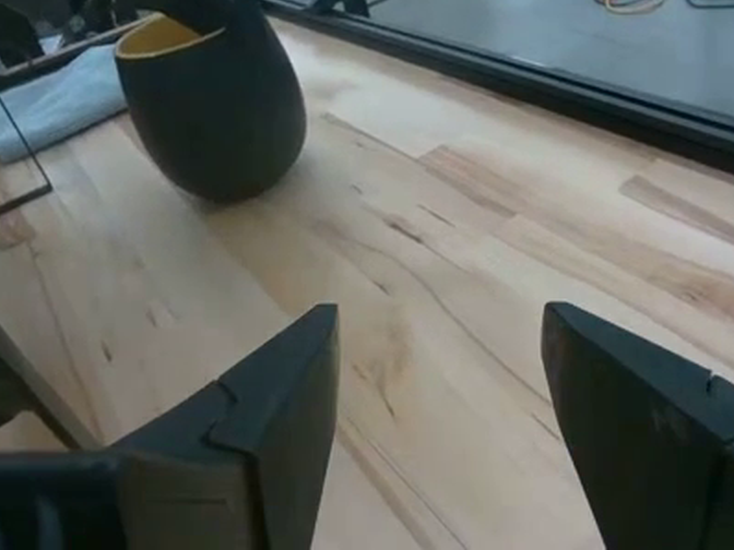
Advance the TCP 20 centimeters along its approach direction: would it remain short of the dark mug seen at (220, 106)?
yes
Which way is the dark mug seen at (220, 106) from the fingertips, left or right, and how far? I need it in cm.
10.5 centimeters left
